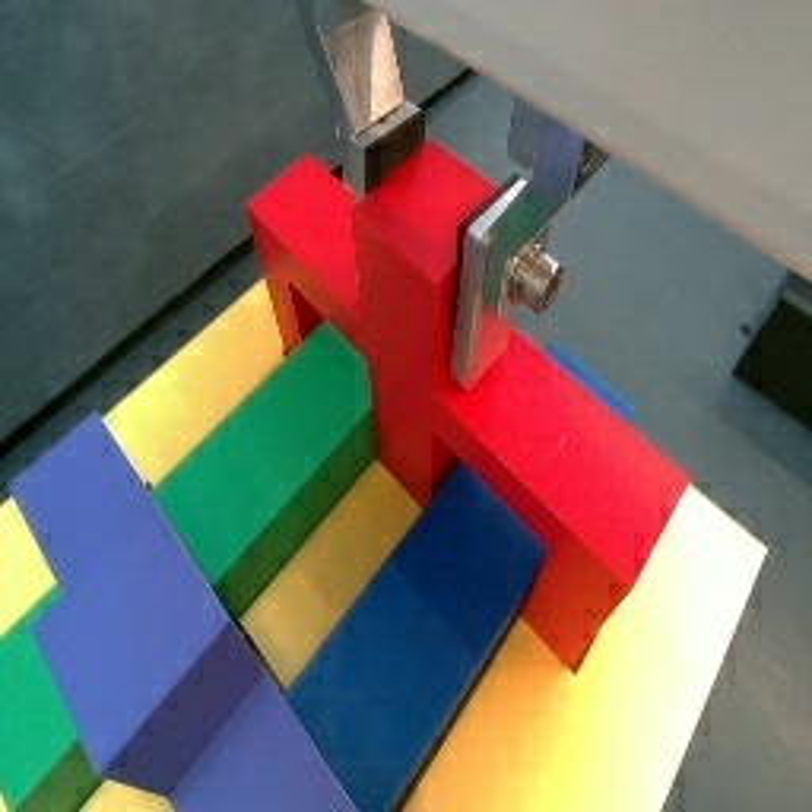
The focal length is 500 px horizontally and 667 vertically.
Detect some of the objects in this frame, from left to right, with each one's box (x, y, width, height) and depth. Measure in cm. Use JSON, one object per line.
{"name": "yellow board", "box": [0, 282, 282, 352], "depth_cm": 22.9}
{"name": "blue block", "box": [10, 416, 329, 383], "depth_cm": 10.0}
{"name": "green block", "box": [155, 324, 219, 291], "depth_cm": 17.2}
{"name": "blue block", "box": [171, 682, 184, 130], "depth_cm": 12.0}
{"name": "yellow board", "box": [241, 463, 178, 222], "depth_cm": 17.7}
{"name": "blue block", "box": [289, 466, 253, 346], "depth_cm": 14.6}
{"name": "yellow board", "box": [406, 488, 358, 324], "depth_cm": 16.0}
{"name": "blue block", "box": [546, 346, 88, 76], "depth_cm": 19.2}
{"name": "black object", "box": [733, 276, 79, 152], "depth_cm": 26.9}

